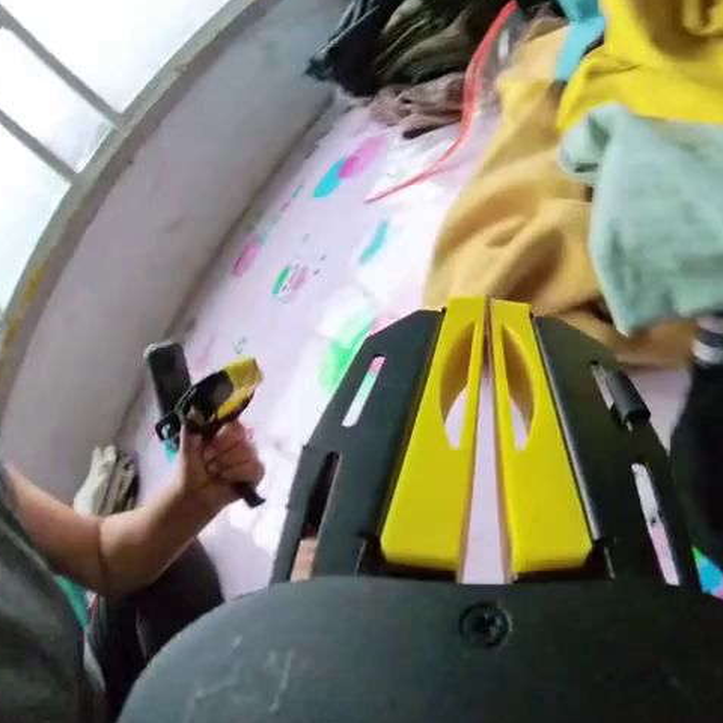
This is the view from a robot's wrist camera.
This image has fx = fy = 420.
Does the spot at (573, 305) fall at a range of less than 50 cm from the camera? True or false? True
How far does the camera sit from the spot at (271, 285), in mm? 943
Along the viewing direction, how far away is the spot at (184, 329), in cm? 130.4
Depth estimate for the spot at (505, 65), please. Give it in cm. 56.6
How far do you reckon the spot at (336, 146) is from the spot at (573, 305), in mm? 1008
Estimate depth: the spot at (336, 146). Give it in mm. 1094
